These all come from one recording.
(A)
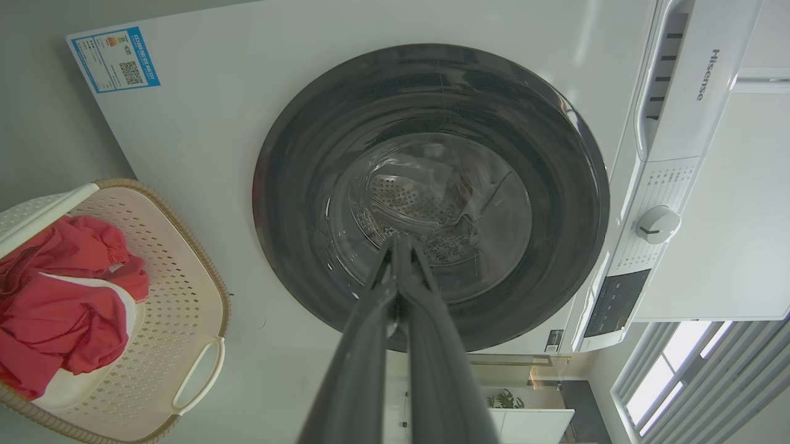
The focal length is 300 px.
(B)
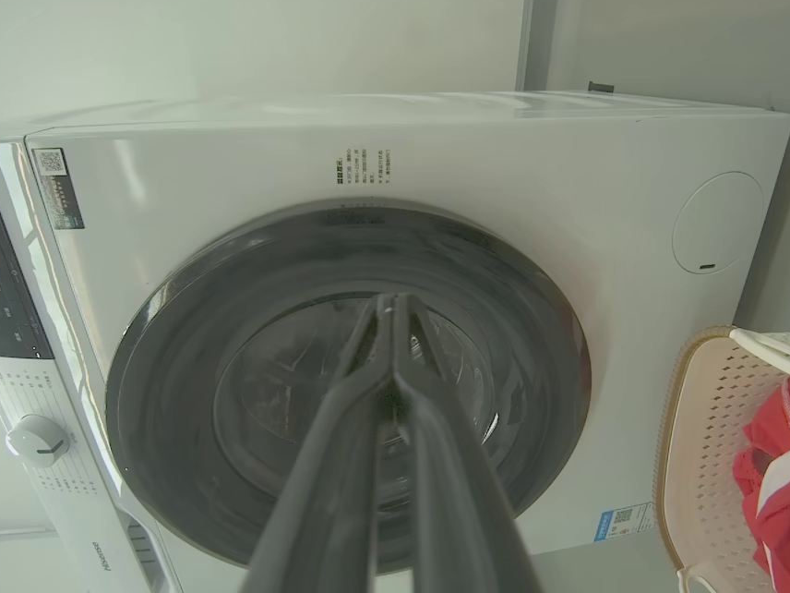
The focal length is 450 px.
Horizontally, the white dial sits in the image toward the left.
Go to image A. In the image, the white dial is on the right.
